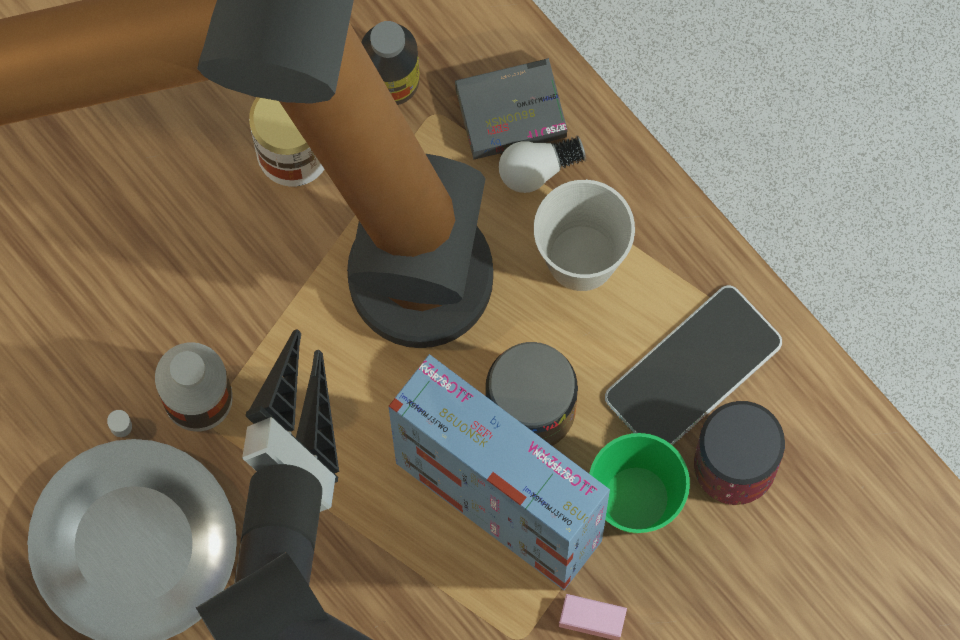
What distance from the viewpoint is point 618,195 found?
3.552m

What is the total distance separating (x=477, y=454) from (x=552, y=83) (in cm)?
45.5

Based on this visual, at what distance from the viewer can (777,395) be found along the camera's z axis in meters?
3.626

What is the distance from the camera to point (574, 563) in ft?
11.489

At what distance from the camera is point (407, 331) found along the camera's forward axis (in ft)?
11.823

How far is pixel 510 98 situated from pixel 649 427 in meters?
0.323

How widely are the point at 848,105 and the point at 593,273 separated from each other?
79.7cm

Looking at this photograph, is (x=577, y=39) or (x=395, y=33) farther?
(x=577, y=39)

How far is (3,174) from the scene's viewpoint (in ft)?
12.049

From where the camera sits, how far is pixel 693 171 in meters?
4.347

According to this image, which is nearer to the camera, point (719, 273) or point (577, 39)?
point (719, 273)

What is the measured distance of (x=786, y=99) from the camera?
4.364 metres

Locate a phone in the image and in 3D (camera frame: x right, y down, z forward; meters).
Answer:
[694,367], at (0.191, 0.042, 3.623)

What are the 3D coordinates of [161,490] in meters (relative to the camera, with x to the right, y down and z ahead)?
(-0.283, 0.151, 3.605)

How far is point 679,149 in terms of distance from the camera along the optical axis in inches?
171.35

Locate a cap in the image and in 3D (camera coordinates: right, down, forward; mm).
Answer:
(119, 423), at (-319, 92, 3596)

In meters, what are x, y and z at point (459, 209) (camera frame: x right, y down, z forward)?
(-0.017, -0.093, 3.432)

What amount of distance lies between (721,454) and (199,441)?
0.473 metres
